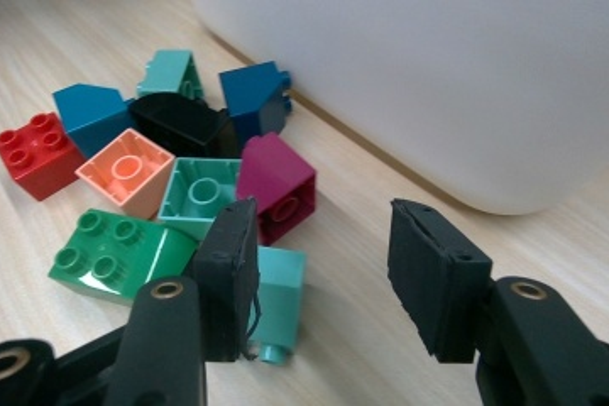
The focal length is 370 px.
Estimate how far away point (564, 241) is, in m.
0.159
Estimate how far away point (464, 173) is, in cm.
14.8
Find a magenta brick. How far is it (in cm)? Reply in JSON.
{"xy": [276, 181], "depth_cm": 14.3}
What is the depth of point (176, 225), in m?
0.150
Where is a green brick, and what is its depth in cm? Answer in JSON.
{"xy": [115, 254], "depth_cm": 14.3}
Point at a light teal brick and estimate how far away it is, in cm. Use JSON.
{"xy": [283, 293], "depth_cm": 9.7}
